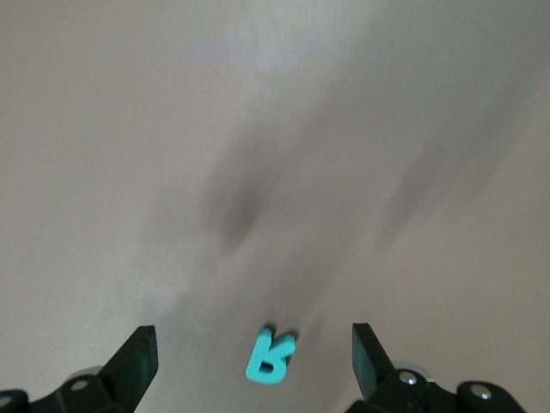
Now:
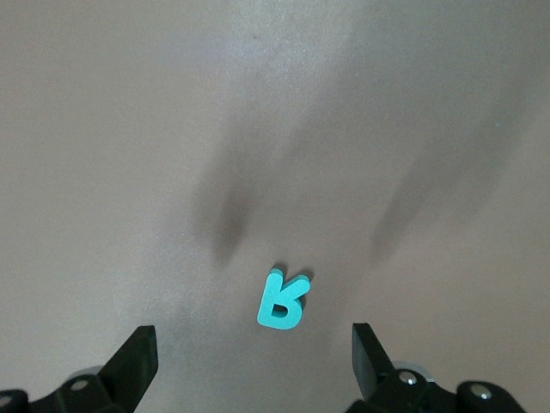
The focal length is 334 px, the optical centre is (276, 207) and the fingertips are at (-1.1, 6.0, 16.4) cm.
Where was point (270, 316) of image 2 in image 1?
[257, 371]
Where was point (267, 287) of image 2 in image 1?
[257, 345]
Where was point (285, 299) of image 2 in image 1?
[272, 358]
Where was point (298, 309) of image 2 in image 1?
[283, 367]
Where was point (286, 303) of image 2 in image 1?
[273, 361]
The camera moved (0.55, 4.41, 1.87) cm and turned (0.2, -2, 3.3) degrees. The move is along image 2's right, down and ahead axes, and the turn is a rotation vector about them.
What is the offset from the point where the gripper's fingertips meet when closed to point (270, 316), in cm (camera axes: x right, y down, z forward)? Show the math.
In image 1: (257, 371)
Lens distortion: small
With the camera's turn undone = (257, 371) rotated by (-0.2, 2, -3.3) degrees = (278, 373)
Disparity in y = 373 − 316 = 57 px
Pixels from centre = 373 − 207 = 166 px
Depth = (focal length × move down − pixels from centre × move ahead) ÷ disparity = (334 × 4.41 − 166 × 1.87) ÷ 57 = (1472.94 − 310.42) ÷ 57 = 1162.52 ÷ 57 = 20.4 cm
Right of the camera = (x − centre x) × depth ÷ focal length = (270 − 276) × 20.4 ÷ 334 = -0.4 cm
Down from the camera = (y − centre y) × depth ÷ focal length = (316 − 207) × 20.4 ÷ 334 = 6.7 cm
Offset = (right, down, depth) − fingertips = (-0.4, 6.7, 20.4) − (-1.1, 6.0, 16.4) = (0.7, 0.7, 4.0) cm
Would closing now pinch that exact spot? no
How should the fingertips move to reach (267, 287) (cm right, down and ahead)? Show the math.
In image 1: (257, 345)
Lens distortion: small
With the camera's turn undone = (257, 345) rotated by (-0.2, 2, -3.3) degrees = (277, 347)
Disparity in y = 347 − 287 = 60 px
Pixels from centre = 347 − 207 = 140 px
Depth = (focal length × move down − pixels from centre × move ahead) ÷ disparity = (334 × 4.41 − 140 × 1.87) ÷ 60 = (1472.94 − 261.8) ÷ 60 = 1211.14 ÷ 60 = 20.2 cm
Right of the camera = (x − centre x) × depth ÷ focal length = (267 − 276) × 20.2 ÷ 334 = -0.5 cm
Down from the camera = (y − centre y) × depth ÷ focal length = (287 − 207) × 20.2 ÷ 334 = 4.8 cm
Offset = (right, down, depth) − fingertips = (-0.5, 4.8, 20.2) − (-1.1, 6.0, 16.4) = (0.6, -1.2, 3.8) cm
Would closing now pinch that exact spot? no
